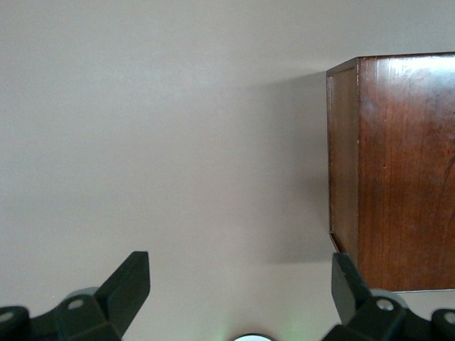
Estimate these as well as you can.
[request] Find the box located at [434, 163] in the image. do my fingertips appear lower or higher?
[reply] lower
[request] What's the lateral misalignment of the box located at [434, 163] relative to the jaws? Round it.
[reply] right: 25 cm
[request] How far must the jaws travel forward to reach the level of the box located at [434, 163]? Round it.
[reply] about 27 cm
